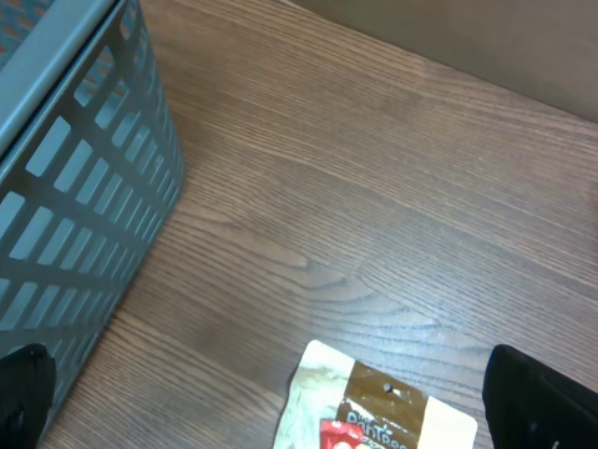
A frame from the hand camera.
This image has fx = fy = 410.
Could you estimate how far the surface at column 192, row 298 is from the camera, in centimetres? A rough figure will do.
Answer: 38 centimetres
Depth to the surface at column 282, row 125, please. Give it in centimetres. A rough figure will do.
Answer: 43 centimetres
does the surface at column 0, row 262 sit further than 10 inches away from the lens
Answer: Nope
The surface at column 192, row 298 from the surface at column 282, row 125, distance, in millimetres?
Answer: 199 millimetres
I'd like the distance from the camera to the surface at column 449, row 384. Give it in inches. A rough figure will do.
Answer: 15 inches
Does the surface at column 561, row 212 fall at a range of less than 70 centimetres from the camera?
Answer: Yep
